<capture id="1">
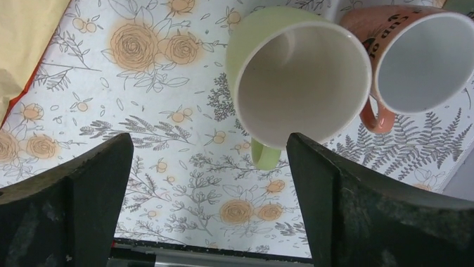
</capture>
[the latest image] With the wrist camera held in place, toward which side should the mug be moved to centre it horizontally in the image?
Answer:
left
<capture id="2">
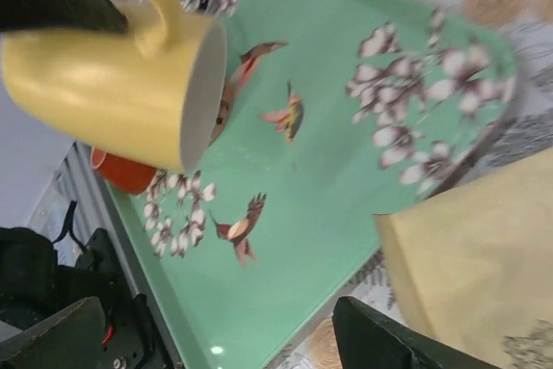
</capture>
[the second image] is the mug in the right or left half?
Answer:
left
